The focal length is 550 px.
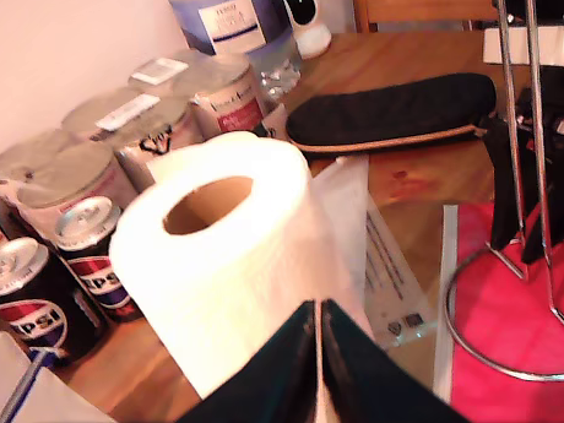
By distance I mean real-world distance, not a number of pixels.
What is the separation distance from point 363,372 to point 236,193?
194mm

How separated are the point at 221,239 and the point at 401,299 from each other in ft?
0.848

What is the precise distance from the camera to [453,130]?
0.580 meters

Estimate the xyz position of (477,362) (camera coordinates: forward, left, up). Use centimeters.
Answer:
(39.1, -13.8, -10.6)

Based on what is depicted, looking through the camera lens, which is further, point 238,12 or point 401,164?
point 238,12

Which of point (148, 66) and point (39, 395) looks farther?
point (148, 66)

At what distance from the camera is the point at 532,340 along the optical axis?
0.389m

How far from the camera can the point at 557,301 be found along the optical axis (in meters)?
0.407

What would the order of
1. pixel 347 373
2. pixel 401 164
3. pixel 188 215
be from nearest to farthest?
pixel 347 373 → pixel 188 215 → pixel 401 164

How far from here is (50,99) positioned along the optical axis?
713mm

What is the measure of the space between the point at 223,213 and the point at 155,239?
46 millimetres

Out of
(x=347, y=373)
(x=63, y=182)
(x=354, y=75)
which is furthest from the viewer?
(x=354, y=75)

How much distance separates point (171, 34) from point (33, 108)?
225mm

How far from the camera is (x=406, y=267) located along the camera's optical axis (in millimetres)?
483

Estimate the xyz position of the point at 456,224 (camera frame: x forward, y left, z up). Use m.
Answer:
(0.501, -0.159, -0.012)

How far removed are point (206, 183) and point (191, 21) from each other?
1.783ft

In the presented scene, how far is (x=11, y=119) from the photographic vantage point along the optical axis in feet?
2.251

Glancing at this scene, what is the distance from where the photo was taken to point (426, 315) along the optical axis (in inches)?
17.19

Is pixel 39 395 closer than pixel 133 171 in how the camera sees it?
Yes

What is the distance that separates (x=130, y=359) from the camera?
0.507 m

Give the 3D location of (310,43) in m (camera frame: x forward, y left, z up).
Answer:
(0.902, -0.047, 0.276)

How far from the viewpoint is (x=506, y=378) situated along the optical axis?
374 millimetres

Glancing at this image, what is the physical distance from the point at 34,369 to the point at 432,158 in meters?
0.422
